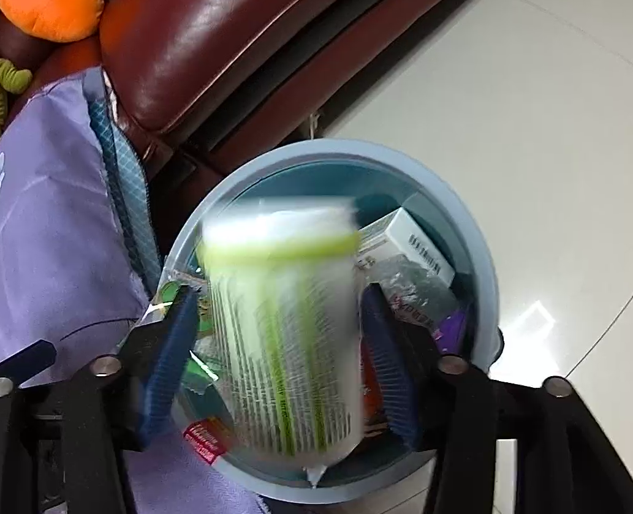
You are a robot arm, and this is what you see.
depth of the spot at pixel <391, 478> (centimeters):
17.1
the spot at pixel <391, 478> → the spot at pixel <461, 332> length (centimeters):
9.2
the spot at pixel <113, 5> distance from lens (centimeters):
56.8
measured depth of the spot at pixel <30, 186> (centimeters):
29.9
extra depth of the spot at pixel <54, 37> over the spot at pixel <386, 442> (centimeters):
36.1
d(the spot at pixel <54, 37>, the spot at pixel <113, 5>) (centimeters):
16.4
the spot at pixel <132, 187> z-depth (centimeters):
42.7
